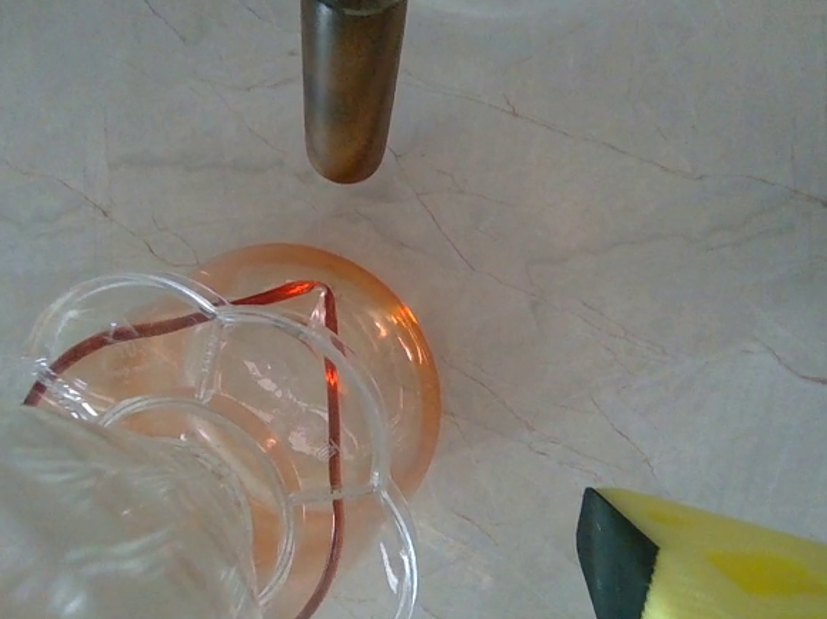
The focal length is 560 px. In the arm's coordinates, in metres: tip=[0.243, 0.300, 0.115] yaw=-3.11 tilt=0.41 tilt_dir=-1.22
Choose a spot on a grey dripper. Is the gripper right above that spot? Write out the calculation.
Grey dripper: pixel (353, 2)
Going straight down, the gripper lands at: (417, 388)
Error right in the picture: about -0.005 m
Error up in the picture: about 0.088 m
Picture right, in the arm's axes = (cos(yaw), sin(yaw)) = (cos(-3.11), sin(-3.11)) = (-1.000, -0.032)
Picture up, in the arm's axes = (-sin(yaw), cos(yaw)) = (0.032, -1.000)
Move = error right * picture right + error up * picture up = -0.005 * (-1.000, -0.032) + 0.088 * (0.032, -1.000) = (0.008, -0.088) m
New position = tip + move = (0.243, 0.300) + (0.008, -0.088) = (0.251, 0.212) m
Length of the move = sqrt(0.008^2 + (-0.088)^2) = 0.088 m
Lined up (within 0.02 m)? 0.088 >= 0.02, so no
